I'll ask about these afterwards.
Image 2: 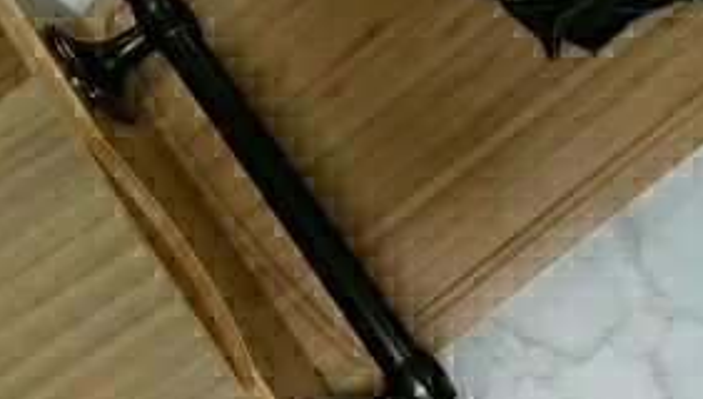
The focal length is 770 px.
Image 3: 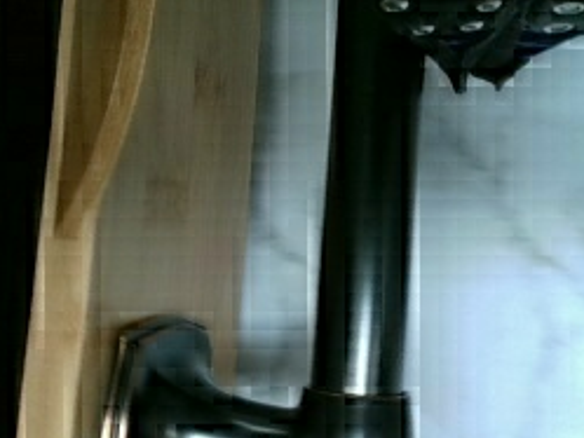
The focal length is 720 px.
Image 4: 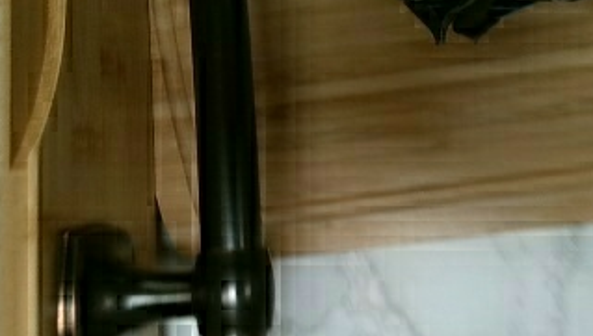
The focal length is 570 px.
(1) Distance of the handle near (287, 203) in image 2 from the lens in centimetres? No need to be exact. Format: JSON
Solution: {"answer_cm": 38}
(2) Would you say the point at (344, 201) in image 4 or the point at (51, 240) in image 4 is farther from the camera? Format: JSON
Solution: {"answer": "point at (344, 201) in image 4"}
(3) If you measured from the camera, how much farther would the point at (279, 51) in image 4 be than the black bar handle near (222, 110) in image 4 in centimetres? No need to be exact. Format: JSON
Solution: {"answer_cm": 6}
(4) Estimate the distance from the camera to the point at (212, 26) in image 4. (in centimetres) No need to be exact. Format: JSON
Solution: {"answer_cm": 22}
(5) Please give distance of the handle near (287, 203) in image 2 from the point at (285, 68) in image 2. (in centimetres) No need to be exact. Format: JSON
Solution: {"answer_cm": 11}
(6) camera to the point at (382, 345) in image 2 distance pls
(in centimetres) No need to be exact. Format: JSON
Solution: {"answer_cm": 36}
